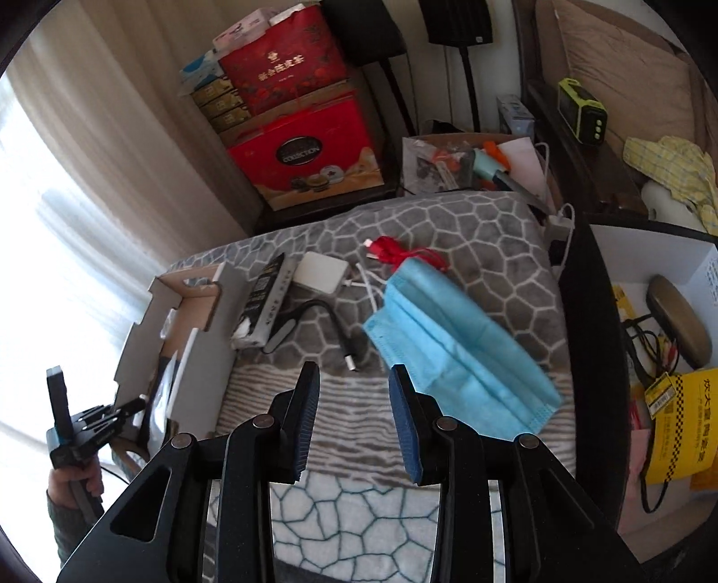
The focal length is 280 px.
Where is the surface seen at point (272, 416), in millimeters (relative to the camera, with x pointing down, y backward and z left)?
(39, -77, 27)

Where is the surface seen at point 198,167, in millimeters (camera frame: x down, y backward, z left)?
(-325, -577, 413)

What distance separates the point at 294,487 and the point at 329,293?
0.189 meters

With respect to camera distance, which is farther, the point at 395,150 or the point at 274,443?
the point at 395,150

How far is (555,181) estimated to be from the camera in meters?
0.467

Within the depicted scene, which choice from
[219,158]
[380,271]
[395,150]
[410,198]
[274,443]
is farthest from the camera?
[395,150]

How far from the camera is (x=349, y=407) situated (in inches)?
8.40

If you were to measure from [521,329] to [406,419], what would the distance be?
17.1 cm

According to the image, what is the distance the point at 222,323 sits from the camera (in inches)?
10.20

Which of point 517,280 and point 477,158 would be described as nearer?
point 517,280

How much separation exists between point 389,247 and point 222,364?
20.8cm

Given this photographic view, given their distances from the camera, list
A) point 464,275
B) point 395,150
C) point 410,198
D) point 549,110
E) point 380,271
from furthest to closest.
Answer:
point 395,150
point 549,110
point 410,198
point 380,271
point 464,275

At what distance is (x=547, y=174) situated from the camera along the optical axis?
506 millimetres

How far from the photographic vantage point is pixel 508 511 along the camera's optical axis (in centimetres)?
4.6

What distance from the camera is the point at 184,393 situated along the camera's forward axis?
205 millimetres

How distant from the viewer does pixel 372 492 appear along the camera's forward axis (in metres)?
0.168

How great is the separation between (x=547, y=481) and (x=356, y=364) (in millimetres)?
189

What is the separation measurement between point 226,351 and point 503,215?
331mm

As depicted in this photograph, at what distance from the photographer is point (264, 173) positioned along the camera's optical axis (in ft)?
2.064

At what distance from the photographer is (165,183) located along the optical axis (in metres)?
0.453

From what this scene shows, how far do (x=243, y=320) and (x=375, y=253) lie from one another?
0.147 metres

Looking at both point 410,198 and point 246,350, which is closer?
point 246,350

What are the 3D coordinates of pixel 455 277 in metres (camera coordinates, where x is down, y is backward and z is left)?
(-0.013, -0.248, -0.090)
